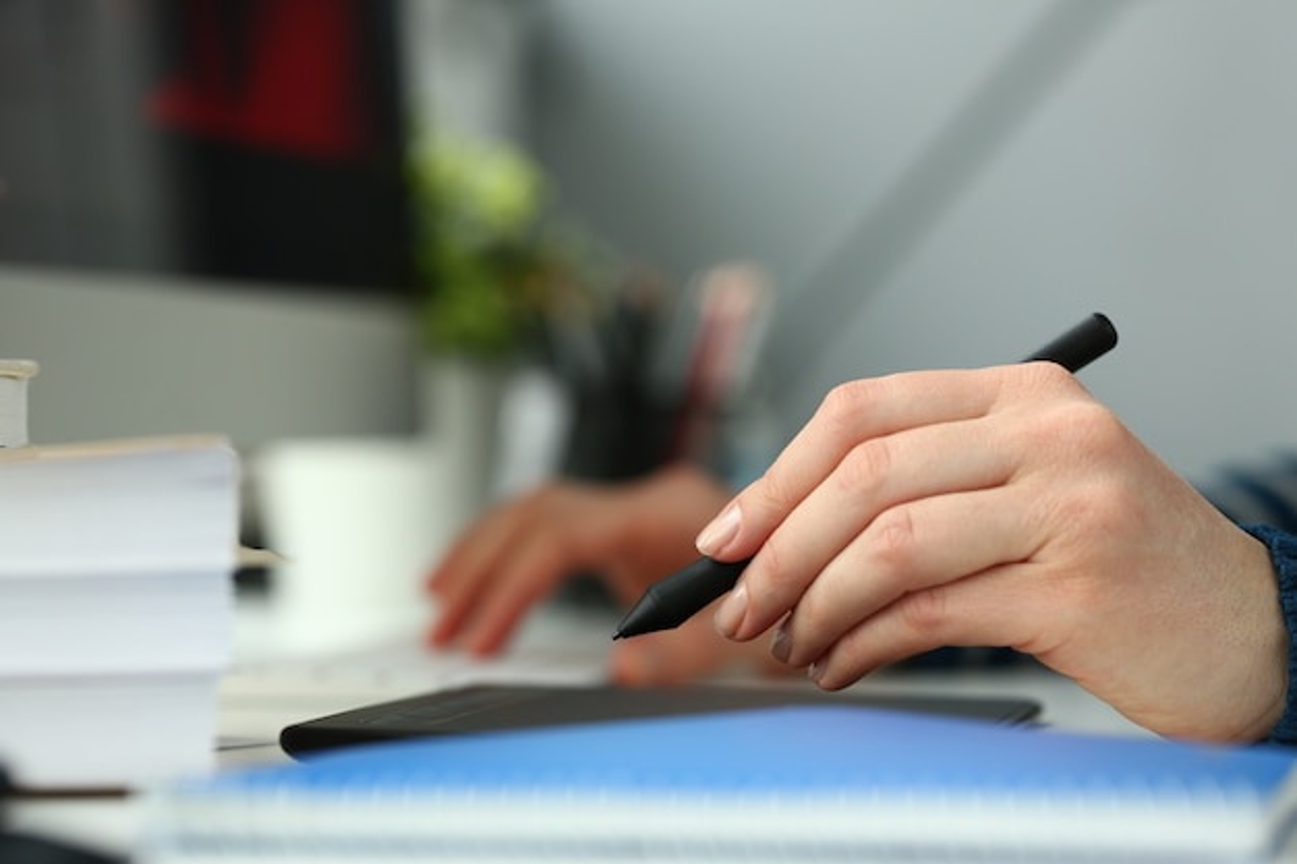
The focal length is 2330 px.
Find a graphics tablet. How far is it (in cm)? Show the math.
Location: (597, 709)
Opposite edges: (280, 734), (1032, 703)
Size in pixels = √((1032 - 280)² + (734 - 703)²) = 753 px
Actual size ≈ 19.3 cm
Distance = focal length × actual size / size in pixels = 2330 × 19.3 / 753 = 59.7 cm
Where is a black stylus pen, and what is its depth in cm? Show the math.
Location: (726, 574)
Opposite edges: (614, 637), (1111, 322)
Size in pixels = √((1111 - 614)² + (637 - 322)²) = 588 px
Actual size ≈ 15.2 cm
Distance = focal length × actual size / size in pixels = 2330 × 15.2 / 588 = 60.2 cm
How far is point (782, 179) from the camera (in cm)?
137.9
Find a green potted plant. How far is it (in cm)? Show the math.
Location: (481, 286)
Opposite edges: (473, 502), (490, 141)
Size in pixels = √((490 - 473)² + (502 - 141)²) = 361 px
Actual size ≈ 19.2 cm
Distance = focal length × actual size / size in pixels = 2330 × 19.2 / 361 = 123.9 cm
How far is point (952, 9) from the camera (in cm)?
131.1
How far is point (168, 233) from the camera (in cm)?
84.8
